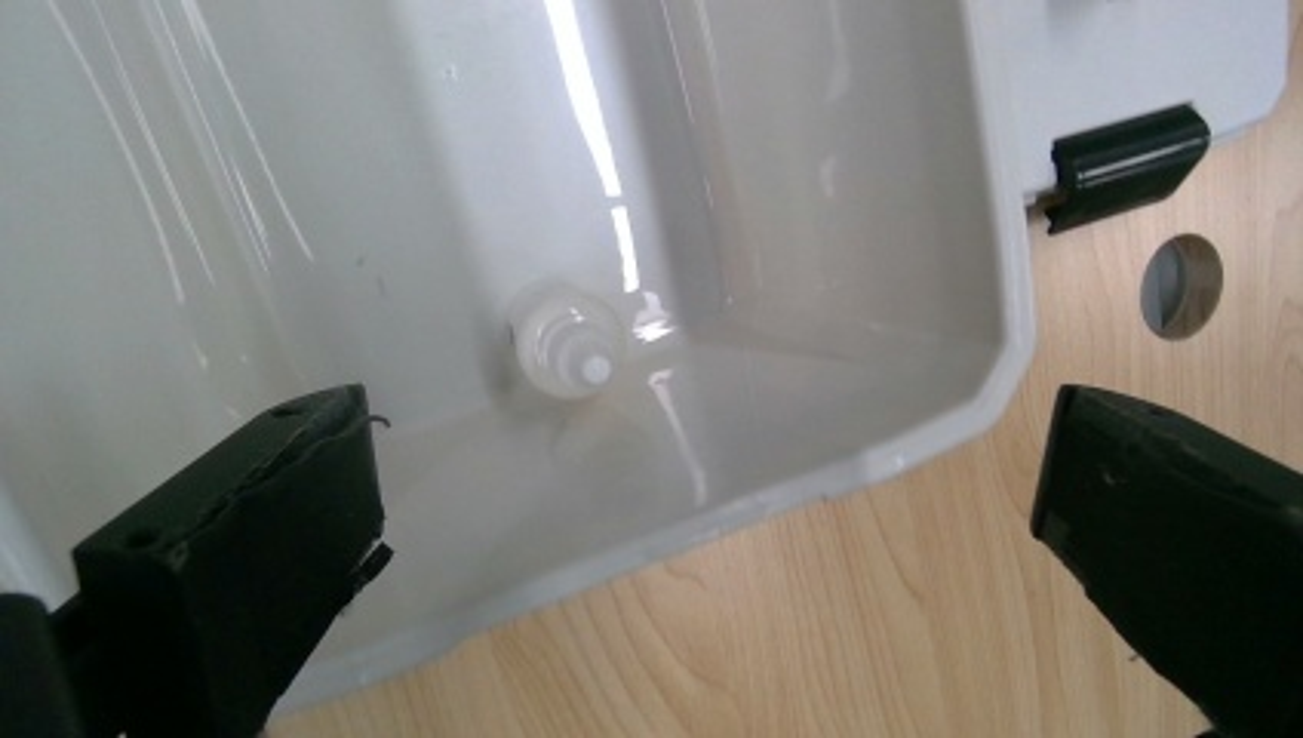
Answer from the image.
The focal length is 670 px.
Q1. Grasp planning: width of the small white bottle in mm?
A1. 38 mm

Q2. How much distance separates the camera from the small white bottle in mm?
A2. 235 mm

